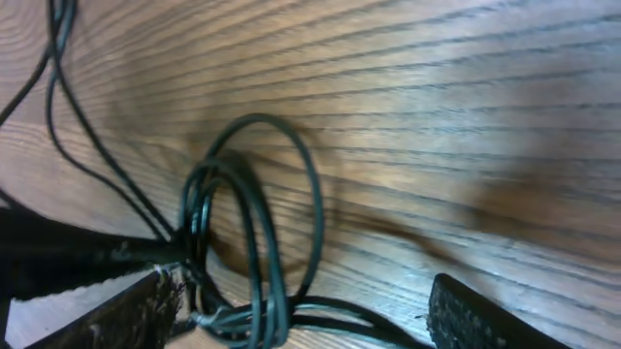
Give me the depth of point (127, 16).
Roughly 19.7 centimeters.

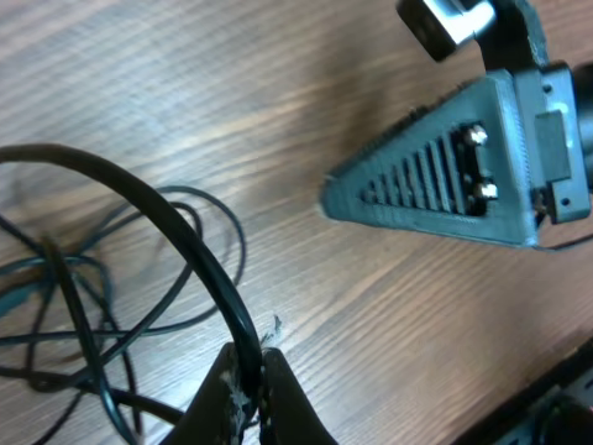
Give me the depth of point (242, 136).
Roughly 28.4 centimeters.

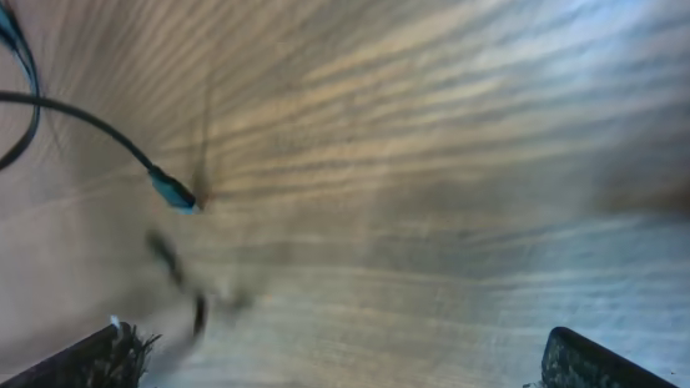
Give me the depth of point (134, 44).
Roughly 24.6 centimeters.

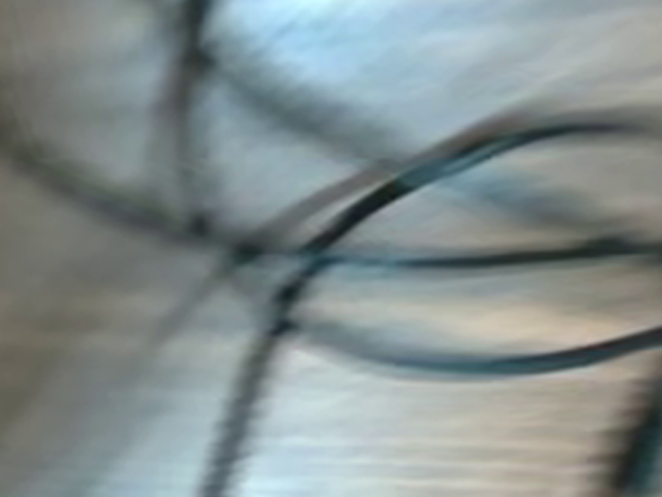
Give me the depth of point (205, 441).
Roughly 24.2 centimeters.

